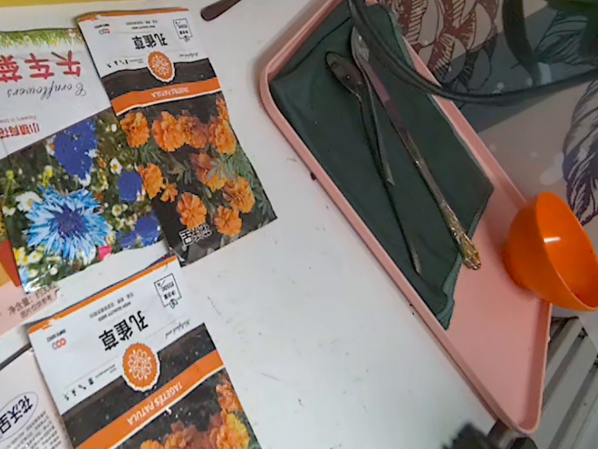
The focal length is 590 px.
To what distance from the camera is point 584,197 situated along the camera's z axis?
0.739m

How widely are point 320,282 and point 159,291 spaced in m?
0.150

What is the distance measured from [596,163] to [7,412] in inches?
25.60

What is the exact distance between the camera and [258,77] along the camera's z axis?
508 mm

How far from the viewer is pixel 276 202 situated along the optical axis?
472mm

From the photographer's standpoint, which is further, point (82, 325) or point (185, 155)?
point (185, 155)

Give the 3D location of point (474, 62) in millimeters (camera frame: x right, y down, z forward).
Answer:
(202, -187, 752)

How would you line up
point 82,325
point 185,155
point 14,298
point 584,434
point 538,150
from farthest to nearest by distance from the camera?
point 538,150 → point 584,434 → point 185,155 → point 82,325 → point 14,298

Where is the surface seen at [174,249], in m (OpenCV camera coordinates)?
(-0.082, 0.014, 0.379)

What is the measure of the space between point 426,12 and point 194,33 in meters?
0.401

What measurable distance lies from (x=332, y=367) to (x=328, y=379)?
1.1 cm

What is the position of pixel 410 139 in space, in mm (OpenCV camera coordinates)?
(107, -85, 637)

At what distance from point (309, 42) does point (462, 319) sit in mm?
272

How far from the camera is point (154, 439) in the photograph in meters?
0.338

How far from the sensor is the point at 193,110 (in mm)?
430

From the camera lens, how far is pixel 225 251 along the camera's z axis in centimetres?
41.8

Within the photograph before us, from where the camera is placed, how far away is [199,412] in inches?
14.36

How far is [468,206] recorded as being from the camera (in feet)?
2.217

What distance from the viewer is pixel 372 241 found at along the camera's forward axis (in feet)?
1.733

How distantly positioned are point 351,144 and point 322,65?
77mm

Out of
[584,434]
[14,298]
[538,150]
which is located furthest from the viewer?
[538,150]

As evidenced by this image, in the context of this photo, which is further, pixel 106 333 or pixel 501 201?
pixel 501 201

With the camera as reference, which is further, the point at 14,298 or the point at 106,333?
the point at 106,333
